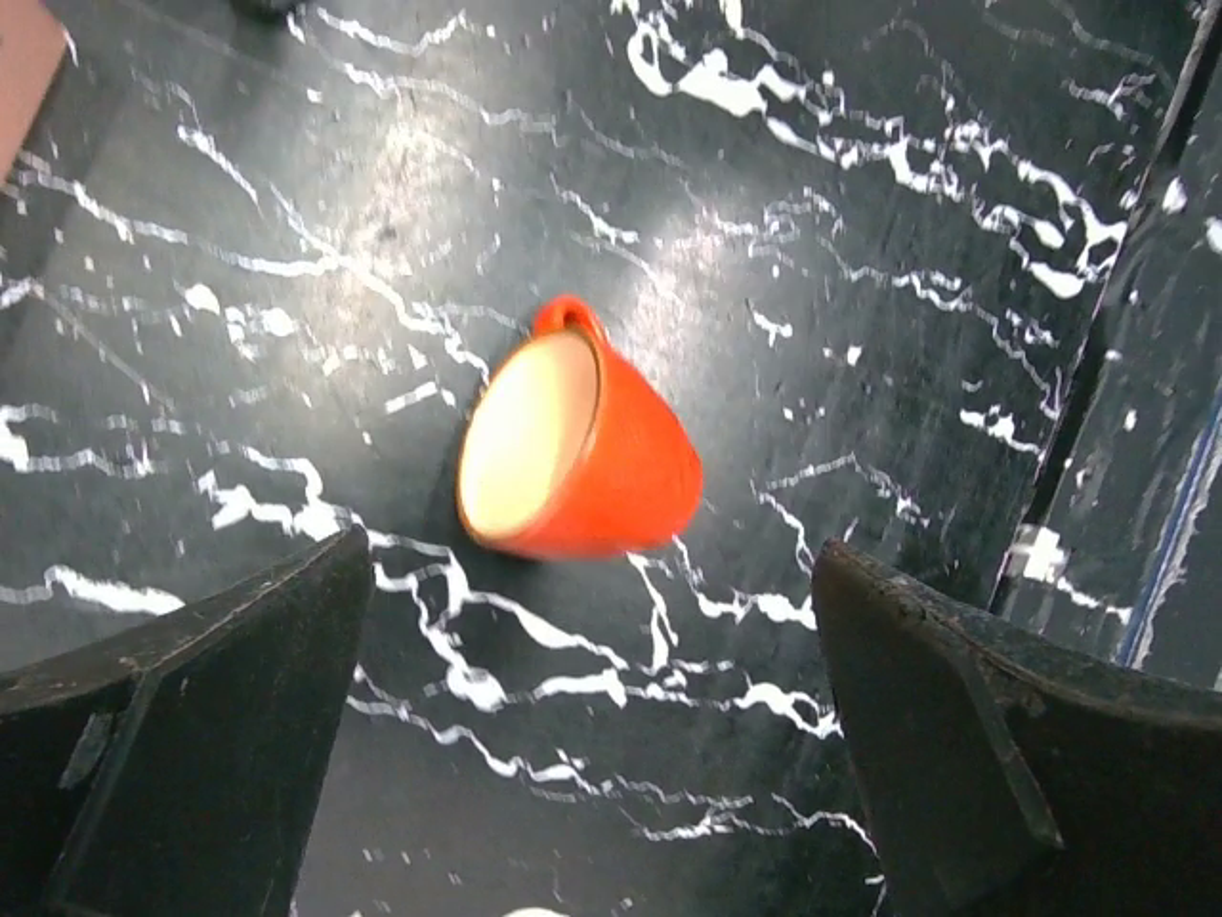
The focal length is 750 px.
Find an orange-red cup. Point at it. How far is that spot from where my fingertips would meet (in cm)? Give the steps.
Where the fingertips would meet: pixel (587, 559), depth ≈ 14.9 cm
Orange-red cup: pixel (579, 467), depth ≈ 18.0 cm
Ahead = object depth - fingertip depth = 18.0 - 14.9 = 3.1 cm
Right of the fingertips ≈ -0.2 cm
Down from the fingertips ≈ -1.8 cm
Distance = √(ahead² + right² + down²) = √(3.1² + (-0.2)² + (-1.8)²) = 3.6 cm
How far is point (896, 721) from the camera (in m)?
0.107
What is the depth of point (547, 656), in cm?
25.3
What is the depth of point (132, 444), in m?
0.217
